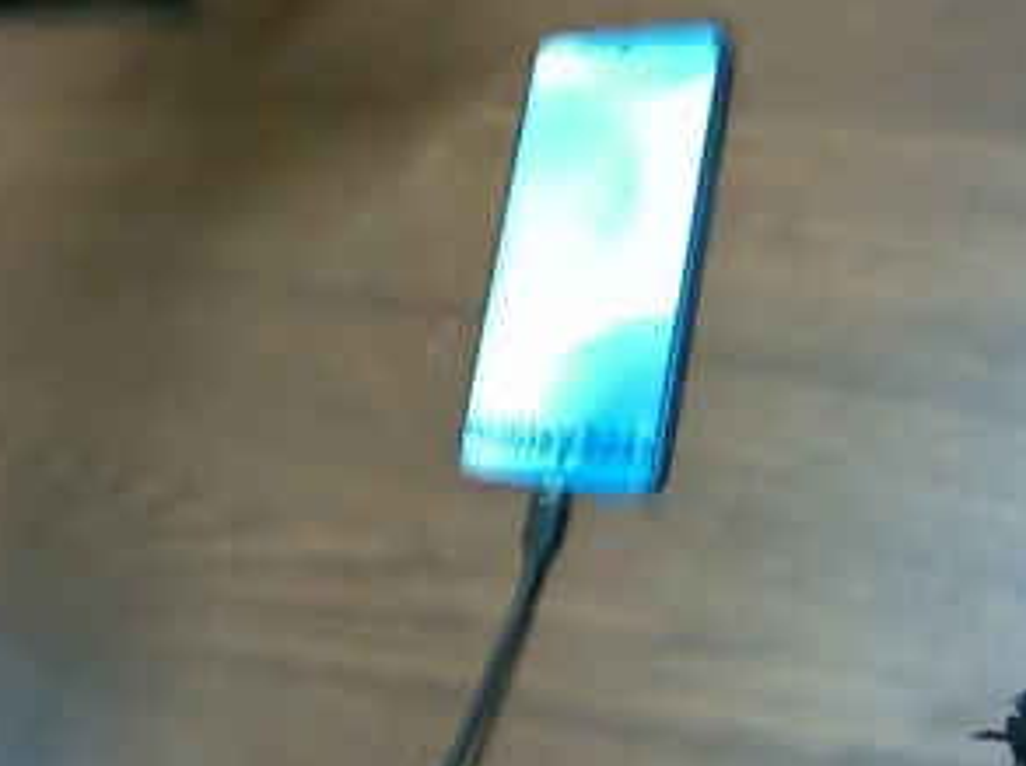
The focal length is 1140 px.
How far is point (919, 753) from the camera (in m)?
0.305
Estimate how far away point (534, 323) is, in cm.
39.5
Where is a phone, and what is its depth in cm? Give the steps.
Location: (618, 145)
Edge pixels: (559, 488), (634, 29)
Apparent size = √((634 − 559)² + (488 − 29)²) = 465 px
Actual size ≈ 16.3 cm
Depth = focal length × actual size ÷ apparent size = 1140 × 16.3 ÷ 465 = 40.0 cm
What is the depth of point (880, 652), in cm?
31.6
